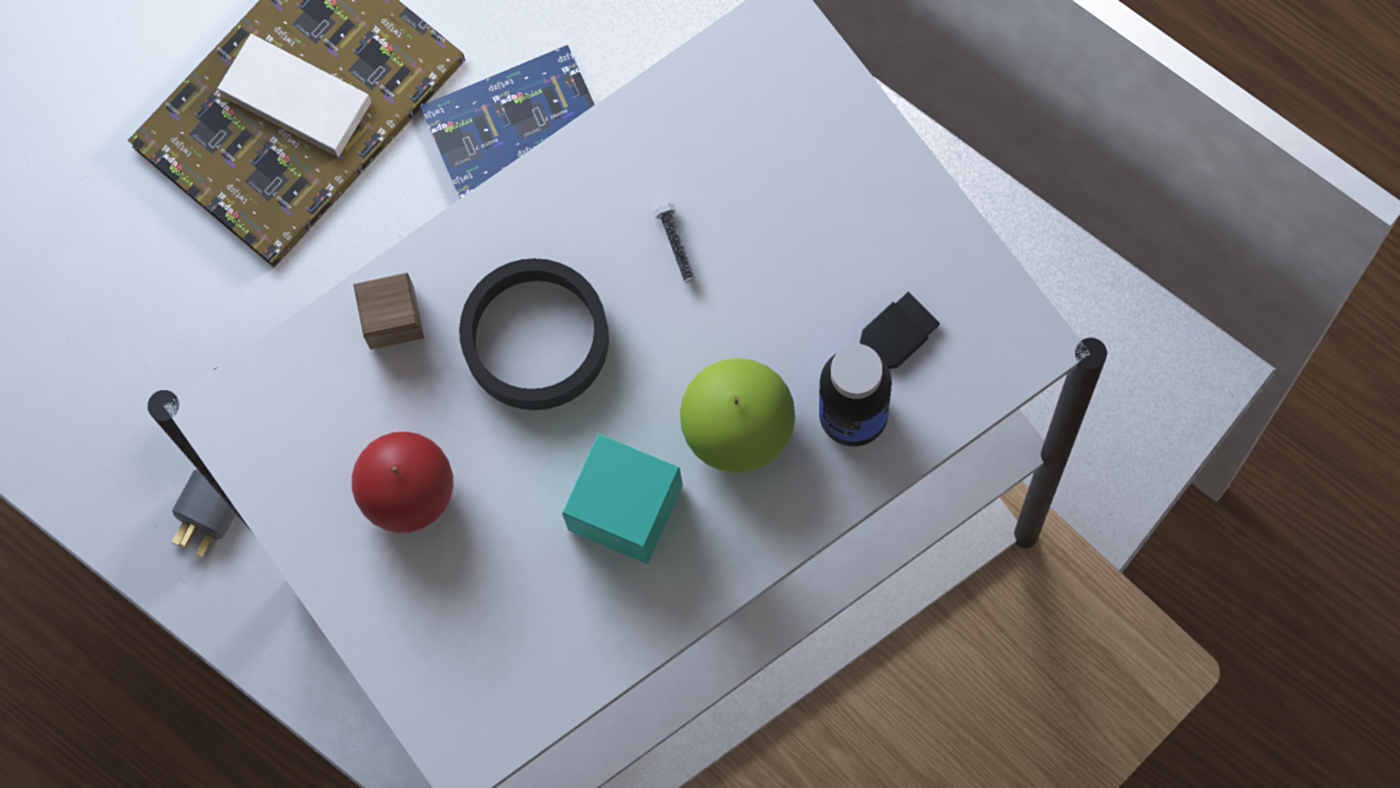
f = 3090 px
Where along the depth axis is the plug located at [899, 330], counting from the camera? (Unit: cm) Roughly is fine. 193 cm
Which is the far one, point [630, 518] or point [988, 549]? point [988, 549]
What's the difference between how far the box located at [294, 95] is and how far the cube located at [623, 498] is from the camera? (Unit: cm) Roughly is fine. 70 cm
Say how far the plug located at [899, 330] is from the box located at [294, 95]. (Unit: cm) Roughly is fine. 81 cm
Along the viewing direction, how far away is point [204, 162]? (Unit: cm) Roughly is fine. 257 cm
Which sits in front relative to the camera, point [748, 33] or point [9, 381]? point [748, 33]
What is the distance between the camera and point [1159, 445]? (Unit: cm) Roughly is fine. 250 cm
